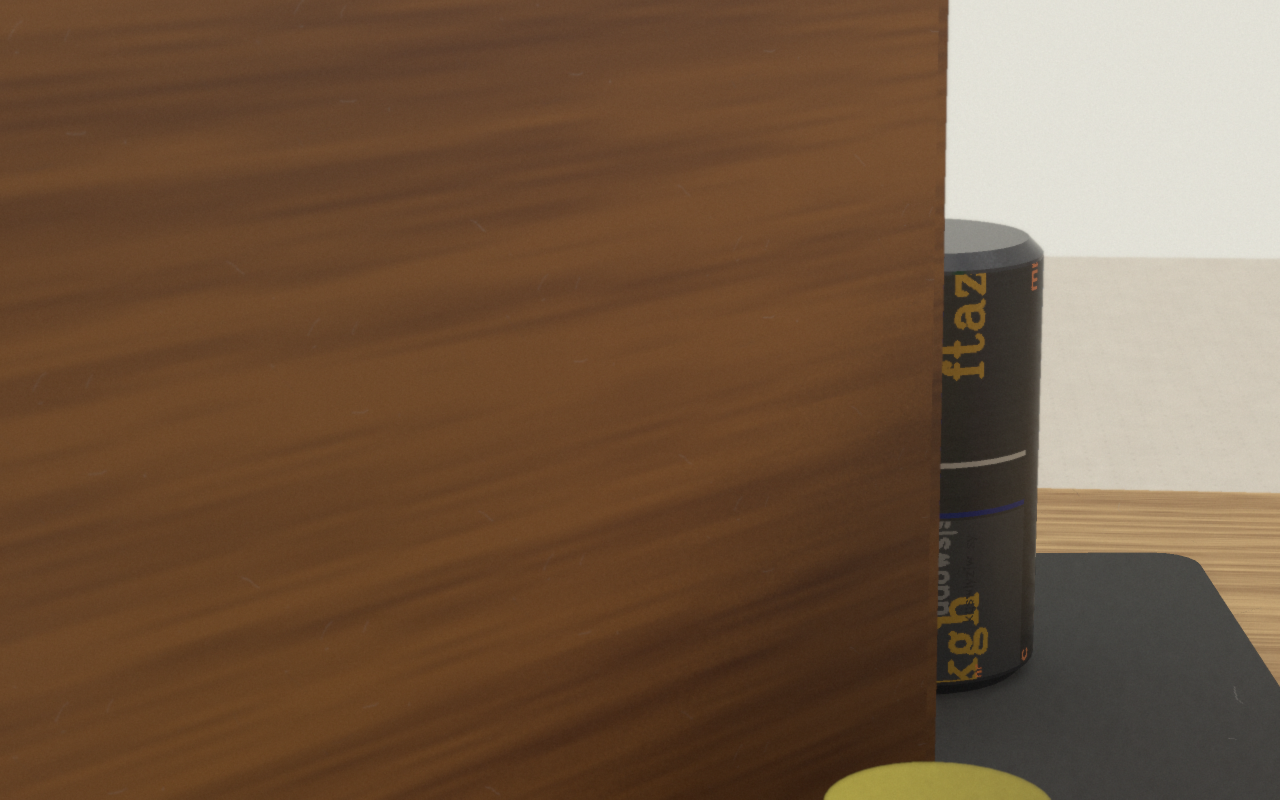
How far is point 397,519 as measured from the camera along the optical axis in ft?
1.513

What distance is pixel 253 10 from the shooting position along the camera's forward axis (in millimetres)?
420

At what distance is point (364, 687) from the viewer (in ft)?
1.515

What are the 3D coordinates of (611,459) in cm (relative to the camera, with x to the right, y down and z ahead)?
(-0.6, 1.2, 50.0)

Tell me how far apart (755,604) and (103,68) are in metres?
0.203

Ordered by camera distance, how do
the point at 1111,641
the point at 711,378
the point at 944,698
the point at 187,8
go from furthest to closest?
the point at 1111,641 → the point at 944,698 → the point at 711,378 → the point at 187,8

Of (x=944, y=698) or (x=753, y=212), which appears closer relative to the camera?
(x=753, y=212)

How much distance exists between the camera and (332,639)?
1.490 ft

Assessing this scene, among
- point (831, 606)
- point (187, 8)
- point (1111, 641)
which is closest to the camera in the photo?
point (187, 8)

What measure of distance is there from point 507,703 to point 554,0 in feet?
0.446

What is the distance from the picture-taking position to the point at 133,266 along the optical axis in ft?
1.346

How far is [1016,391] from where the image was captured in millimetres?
670

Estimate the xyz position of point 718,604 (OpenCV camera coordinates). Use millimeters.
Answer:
(17, 43, 531)

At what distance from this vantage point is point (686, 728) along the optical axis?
0.530 m

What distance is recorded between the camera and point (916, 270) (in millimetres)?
563

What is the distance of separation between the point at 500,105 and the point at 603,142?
0.029 m

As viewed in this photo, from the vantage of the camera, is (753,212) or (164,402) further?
(753,212)

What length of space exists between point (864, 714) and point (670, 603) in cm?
7.7

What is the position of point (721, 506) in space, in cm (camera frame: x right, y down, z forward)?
(1.7, 2.2, 52.7)

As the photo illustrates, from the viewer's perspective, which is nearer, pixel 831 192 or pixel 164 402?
pixel 164 402

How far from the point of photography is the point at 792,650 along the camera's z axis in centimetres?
55.2

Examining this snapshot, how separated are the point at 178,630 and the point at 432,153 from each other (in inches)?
3.81

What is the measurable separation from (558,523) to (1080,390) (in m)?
3.570
